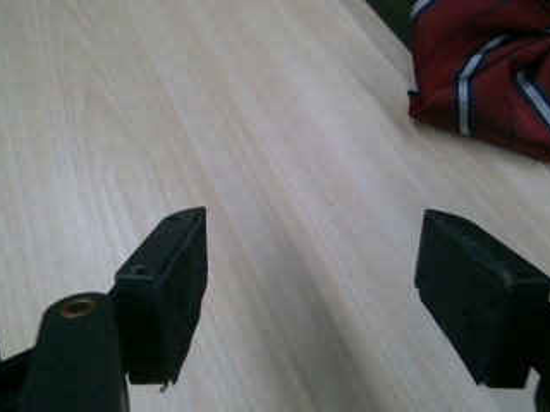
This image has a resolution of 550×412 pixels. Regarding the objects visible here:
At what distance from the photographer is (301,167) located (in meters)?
0.175

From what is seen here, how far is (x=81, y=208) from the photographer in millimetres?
173

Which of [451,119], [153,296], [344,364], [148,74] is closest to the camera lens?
[153,296]

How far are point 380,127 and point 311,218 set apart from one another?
5.8 centimetres

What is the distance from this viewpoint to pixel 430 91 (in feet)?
0.539

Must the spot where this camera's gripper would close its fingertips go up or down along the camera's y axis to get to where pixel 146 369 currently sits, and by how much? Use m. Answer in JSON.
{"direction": "down", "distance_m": 0.025}

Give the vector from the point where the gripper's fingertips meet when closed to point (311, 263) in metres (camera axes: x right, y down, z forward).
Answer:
(0.006, 0.018, 0.046)

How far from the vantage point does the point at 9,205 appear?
0.176 meters

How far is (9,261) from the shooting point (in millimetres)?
165

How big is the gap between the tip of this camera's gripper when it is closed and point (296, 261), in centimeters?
5.0

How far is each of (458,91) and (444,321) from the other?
0.111 m

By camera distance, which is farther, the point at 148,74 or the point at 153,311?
the point at 148,74

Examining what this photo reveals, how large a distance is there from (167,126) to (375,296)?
127mm

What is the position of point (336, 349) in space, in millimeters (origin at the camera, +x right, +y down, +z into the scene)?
(24, 56, 145)

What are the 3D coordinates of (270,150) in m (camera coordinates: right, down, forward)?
(-0.002, -0.027, 0.179)

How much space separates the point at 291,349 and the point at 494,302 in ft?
0.302

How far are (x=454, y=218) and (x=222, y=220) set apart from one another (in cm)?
10.2

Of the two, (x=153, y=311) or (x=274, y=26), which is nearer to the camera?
(x=153, y=311)

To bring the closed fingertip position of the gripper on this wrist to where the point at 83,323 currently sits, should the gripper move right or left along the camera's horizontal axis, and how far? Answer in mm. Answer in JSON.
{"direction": "left", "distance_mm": 41}

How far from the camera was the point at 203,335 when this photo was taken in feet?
0.490

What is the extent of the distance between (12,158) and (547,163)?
256mm

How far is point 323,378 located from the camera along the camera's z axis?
0.464ft

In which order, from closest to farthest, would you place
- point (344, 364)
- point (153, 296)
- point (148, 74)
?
1. point (153, 296)
2. point (344, 364)
3. point (148, 74)

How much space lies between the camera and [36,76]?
0.669ft

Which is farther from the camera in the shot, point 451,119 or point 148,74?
point 148,74

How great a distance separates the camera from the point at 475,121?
161 millimetres

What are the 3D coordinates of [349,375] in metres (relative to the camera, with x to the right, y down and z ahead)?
(0.028, 0.064, 0.141)
